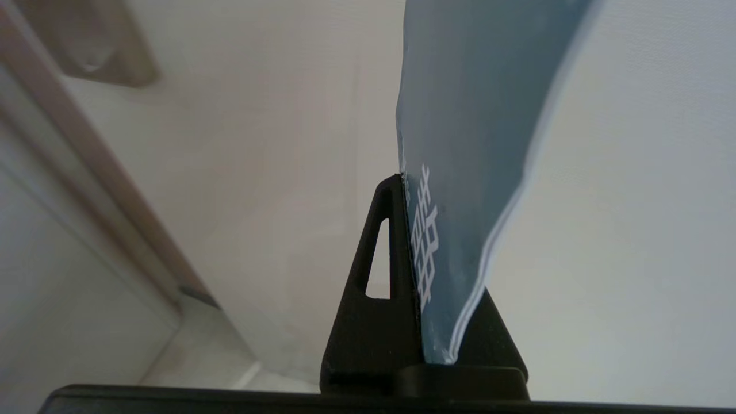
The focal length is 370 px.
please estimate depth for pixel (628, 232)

Approximately 21.4 cm.

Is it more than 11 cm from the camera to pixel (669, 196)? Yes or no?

yes

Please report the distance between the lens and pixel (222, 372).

Somewhere near 92.1 cm.

